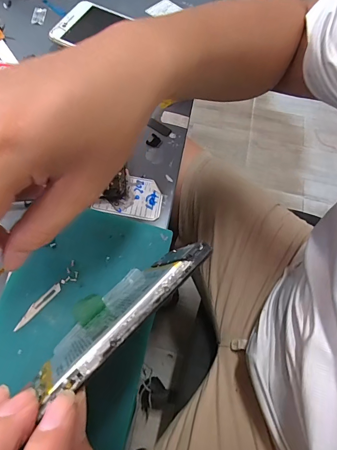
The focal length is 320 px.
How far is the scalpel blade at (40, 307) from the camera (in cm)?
22.2
